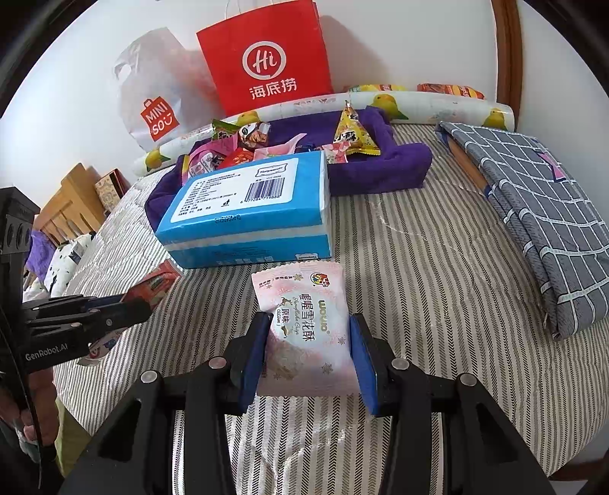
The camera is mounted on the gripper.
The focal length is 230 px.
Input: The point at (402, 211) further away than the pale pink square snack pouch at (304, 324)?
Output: Yes
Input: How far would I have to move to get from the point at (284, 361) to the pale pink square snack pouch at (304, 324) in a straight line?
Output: 2.0 cm
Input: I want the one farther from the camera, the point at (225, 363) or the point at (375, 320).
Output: The point at (375, 320)
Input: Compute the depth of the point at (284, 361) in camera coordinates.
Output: 9.9 cm
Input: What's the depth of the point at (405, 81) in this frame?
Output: 40.1 cm
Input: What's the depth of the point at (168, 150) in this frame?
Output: 40.0 cm
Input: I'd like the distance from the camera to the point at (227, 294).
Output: 19.1 cm
